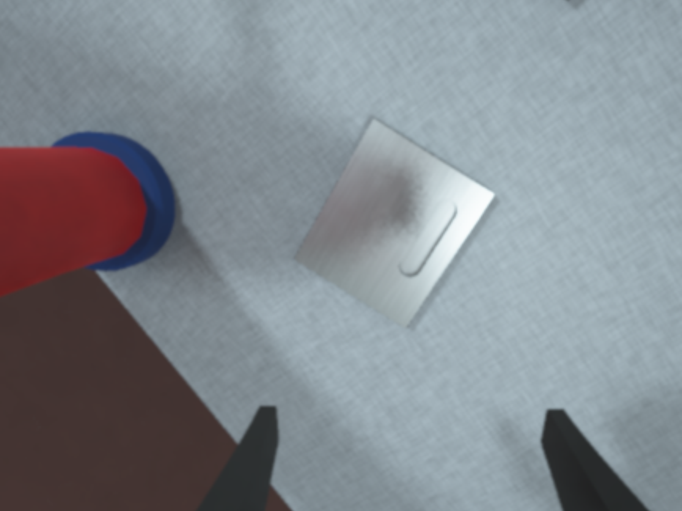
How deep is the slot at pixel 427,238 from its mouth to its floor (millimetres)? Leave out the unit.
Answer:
6
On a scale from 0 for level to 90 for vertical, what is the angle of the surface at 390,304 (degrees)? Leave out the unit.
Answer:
0
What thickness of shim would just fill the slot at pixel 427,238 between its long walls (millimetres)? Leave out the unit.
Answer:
15
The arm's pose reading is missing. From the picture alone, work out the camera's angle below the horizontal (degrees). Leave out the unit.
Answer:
75
